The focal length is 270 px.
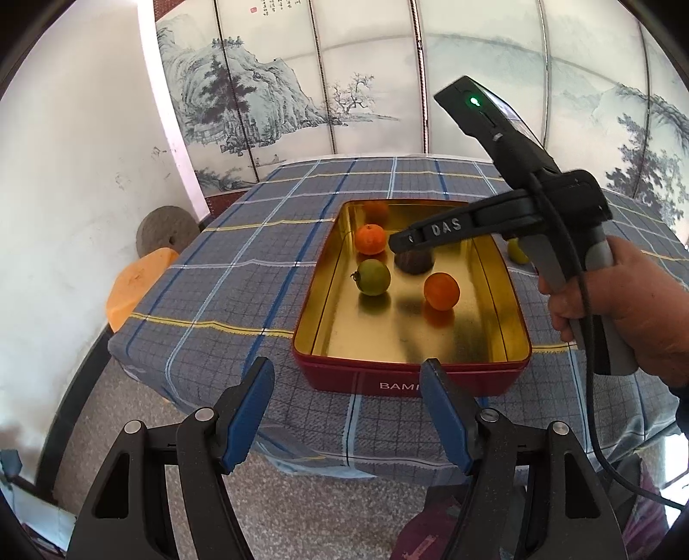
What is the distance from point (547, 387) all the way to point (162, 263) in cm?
95.4

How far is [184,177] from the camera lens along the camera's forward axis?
1421 mm

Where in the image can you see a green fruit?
(373, 277)

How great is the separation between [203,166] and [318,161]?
3.885 feet

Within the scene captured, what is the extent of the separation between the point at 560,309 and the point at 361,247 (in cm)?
22.8

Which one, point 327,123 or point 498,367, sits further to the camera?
point 327,123

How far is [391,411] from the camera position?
7.29 inches

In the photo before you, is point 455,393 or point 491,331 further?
point 491,331

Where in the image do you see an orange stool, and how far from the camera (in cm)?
(138,280), 67.0 cm

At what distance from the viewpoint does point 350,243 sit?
1.118 ft

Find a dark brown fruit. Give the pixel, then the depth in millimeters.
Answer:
[414,264], 284 millimeters

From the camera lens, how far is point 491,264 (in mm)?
244

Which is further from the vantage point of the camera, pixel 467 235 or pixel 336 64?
pixel 336 64

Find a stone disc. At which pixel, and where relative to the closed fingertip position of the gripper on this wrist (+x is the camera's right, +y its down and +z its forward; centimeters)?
(166, 231), offset (-108.1, -39.9, 117.0)

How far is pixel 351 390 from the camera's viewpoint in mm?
193

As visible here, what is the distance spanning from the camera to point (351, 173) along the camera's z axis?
1.812 feet

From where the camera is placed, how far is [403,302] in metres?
0.261

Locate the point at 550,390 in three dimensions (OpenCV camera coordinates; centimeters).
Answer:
(17.6, 8.5, 16.5)

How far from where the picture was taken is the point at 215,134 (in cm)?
120.3

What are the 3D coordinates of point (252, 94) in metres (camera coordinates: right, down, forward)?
(-0.475, -1.005, 1.010)

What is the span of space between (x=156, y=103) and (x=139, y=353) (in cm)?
174.3
